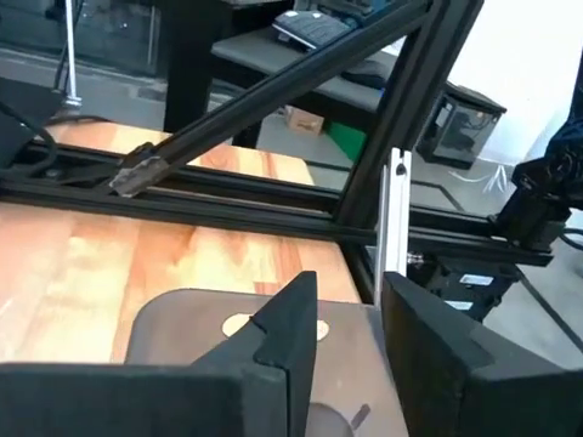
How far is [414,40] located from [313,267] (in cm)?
20.7

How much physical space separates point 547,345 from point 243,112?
1.848 metres

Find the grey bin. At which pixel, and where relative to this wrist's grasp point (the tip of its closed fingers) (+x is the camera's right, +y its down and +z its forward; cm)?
(180, 322), offset (-6.3, 2.5, 6.3)

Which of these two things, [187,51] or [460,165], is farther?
[460,165]

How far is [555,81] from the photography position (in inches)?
109.68

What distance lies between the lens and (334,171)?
2387 mm

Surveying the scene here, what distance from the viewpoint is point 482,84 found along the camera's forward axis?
2932mm

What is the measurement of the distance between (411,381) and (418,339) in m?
0.011

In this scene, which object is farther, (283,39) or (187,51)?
(283,39)

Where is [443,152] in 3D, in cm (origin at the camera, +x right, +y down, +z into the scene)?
(117.3, -50.9, 296.8)

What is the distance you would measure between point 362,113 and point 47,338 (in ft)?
1.741

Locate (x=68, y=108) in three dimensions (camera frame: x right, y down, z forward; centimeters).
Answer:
(-24.1, -11.9, 43.6)

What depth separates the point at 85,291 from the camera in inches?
10.53

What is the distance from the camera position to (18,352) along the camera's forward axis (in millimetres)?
224

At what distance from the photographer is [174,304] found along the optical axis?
17.7 cm

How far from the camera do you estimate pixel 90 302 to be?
0.859ft

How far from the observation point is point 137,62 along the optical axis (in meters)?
2.893

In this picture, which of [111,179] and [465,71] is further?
[465,71]
